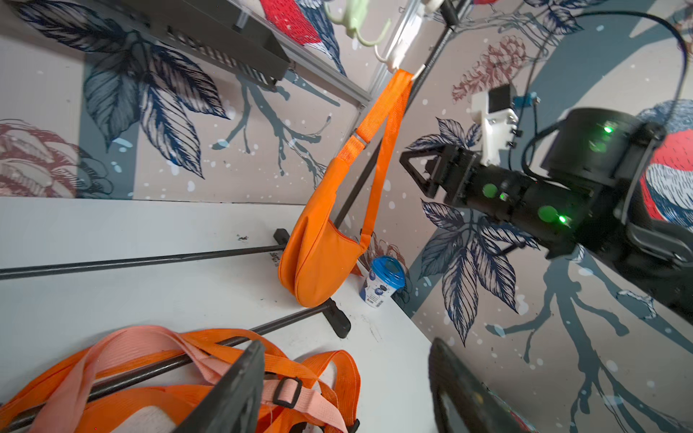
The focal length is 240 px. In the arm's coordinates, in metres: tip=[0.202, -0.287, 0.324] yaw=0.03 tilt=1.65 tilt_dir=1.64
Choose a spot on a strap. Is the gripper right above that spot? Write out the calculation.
Strap: pixel (395, 113)
Going straight down, the gripper lands: below the picture
Error right in the picture ≈ 0.041 m
Error up in the picture ≈ 0.380 m
Picture right, in the arm's axes = (cos(yaw), sin(yaw)) = (cos(0.03), sin(0.03)) = (1.000, 0.030)
Picture up, in the arm's axes = (-sin(yaw), cos(yaw)) = (-0.030, 1.000)
Move = error right × picture right + error up × picture up = 0.041 × (1.000, 0.030) + 0.380 × (-0.030, 1.000) = (0.030, 0.381) m
Goal = tip + move = (0.202, -0.287) + (0.030, 0.381) = (0.232, 0.094) m
Distance to move = √(0.030² + 0.381²) = 0.382 m
Lined up (within 0.02 m)? 0.382 ≥ 0.02, so no
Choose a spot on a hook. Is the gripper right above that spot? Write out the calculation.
Hook: pixel (400, 56)
Going straight down, the gripper lands: below the picture
Error right in the picture ≈ 0.005 m
Error up in the picture ≈ 0.371 m
Picture right, in the arm's axes = (cos(yaw), sin(yaw)) = (cos(0.03), sin(0.03)) = (1.000, 0.030)
Picture up, in the arm's axes = (-sin(yaw), cos(yaw)) = (-0.030, 1.000)
Move = error right × picture right + error up × picture up = 0.005 × (1.000, 0.030) + 0.371 × (-0.030, 1.000) = (-0.006, 0.371) m
Goal = tip + move = (0.202, -0.287) + (-0.006, 0.371) = (0.196, 0.084) m
Distance to move = √((-0.006)² + 0.371²) = 0.371 m
Lined up (within 0.02 m)? 0.371 ≥ 0.02, so no
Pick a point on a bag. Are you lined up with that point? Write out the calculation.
Bag: pixel (318, 255)
Going straight down, the gripper lands: below the picture
Error right in the picture ≈ 0.025 m
Error up in the picture ≈ 0.285 m
Picture right, in the arm's axes = (cos(yaw), sin(yaw)) = (cos(0.03), sin(0.03)) = (1.000, 0.030)
Picture up, in the arm's axes = (-sin(yaw), cos(yaw)) = (-0.030, 1.000)
Move = error right × picture right + error up × picture up = 0.025 × (1.000, 0.030) + 0.285 × (-0.030, 1.000) = (0.016, 0.286) m
Goal = tip + move = (0.202, -0.287) + (0.016, 0.286) = (0.218, -0.001) m
Distance to move = √(0.016² + 0.286²) = 0.286 m
Lined up (within 0.02 m)? 0.286 ≥ 0.02, so no
